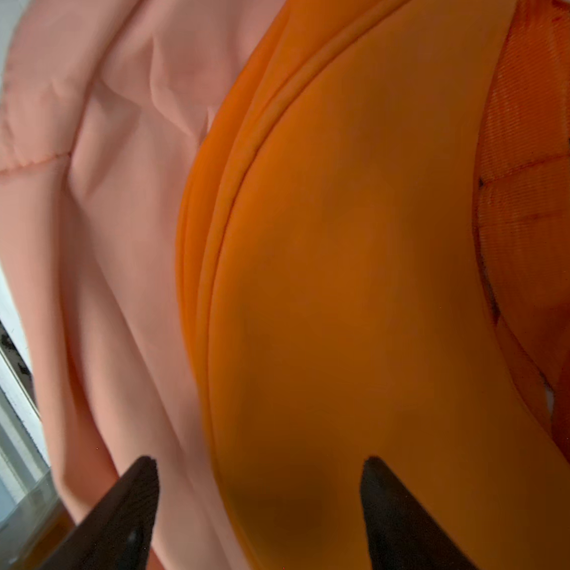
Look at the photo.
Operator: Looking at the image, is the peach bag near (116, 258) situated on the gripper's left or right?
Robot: left
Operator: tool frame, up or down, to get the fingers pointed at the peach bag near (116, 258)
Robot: up
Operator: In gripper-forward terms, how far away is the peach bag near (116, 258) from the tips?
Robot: 3.1 cm
